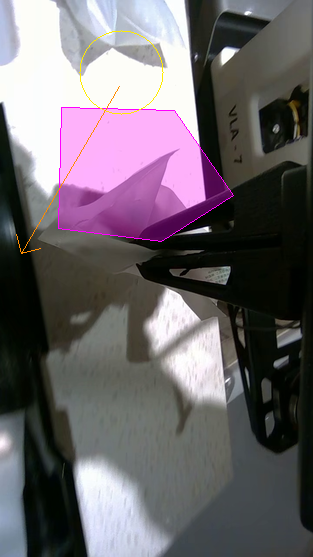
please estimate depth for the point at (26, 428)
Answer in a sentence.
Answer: Looking through the camera, the point at (26, 428) is about 14.6 cm away.
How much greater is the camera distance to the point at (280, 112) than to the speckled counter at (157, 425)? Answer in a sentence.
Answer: The depth gap between the speckled counter at (157, 425) and the farther point at (280, 112) is 16.7 cm.
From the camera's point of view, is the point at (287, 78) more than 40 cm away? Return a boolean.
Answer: False
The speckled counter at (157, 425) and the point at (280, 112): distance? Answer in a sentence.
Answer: Between the speckled counter at (157, 425) and the point at (280, 112), the distance is 40.1 cm.
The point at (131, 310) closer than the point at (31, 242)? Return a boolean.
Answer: False
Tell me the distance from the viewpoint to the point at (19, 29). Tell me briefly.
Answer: The depth of the point at (19, 29) is 14.1 cm.
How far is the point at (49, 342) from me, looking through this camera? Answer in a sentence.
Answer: The point at (49, 342) has a depth from the camera of 15.4 cm.
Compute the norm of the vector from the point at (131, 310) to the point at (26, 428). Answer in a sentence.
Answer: As the crow flies, the point at (131, 310) to the point at (26, 428) is 8.6 cm.
